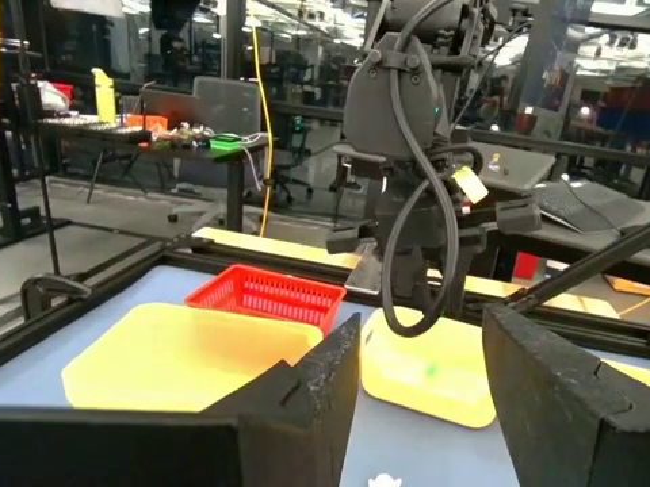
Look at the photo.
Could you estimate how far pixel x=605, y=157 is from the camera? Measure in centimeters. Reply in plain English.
In this image, the depth of pixel x=605, y=157 is roughly 301 cm.
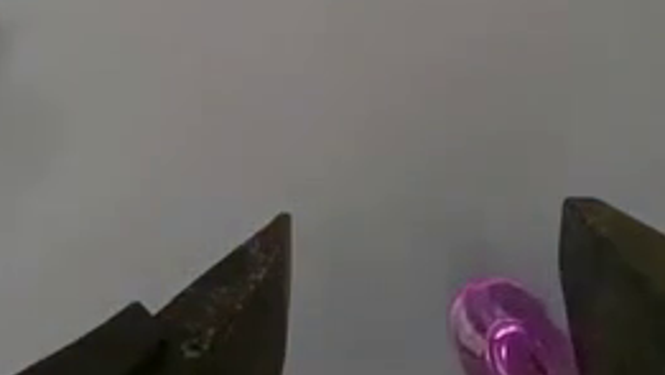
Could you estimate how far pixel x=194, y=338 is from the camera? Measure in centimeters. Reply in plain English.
In this image, the depth of pixel x=194, y=338 is roughly 7 cm.
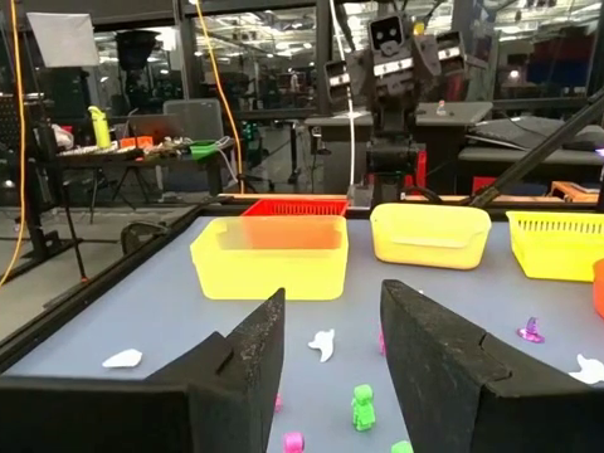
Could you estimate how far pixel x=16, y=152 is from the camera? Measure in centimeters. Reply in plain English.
In this image, the depth of pixel x=16, y=152 is roughly 205 cm.
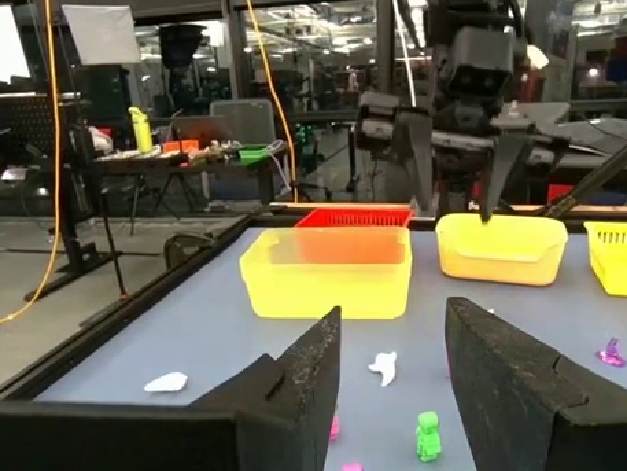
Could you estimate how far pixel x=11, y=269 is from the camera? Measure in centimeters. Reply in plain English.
In this image, the depth of pixel x=11, y=269 is roughly 312 cm.
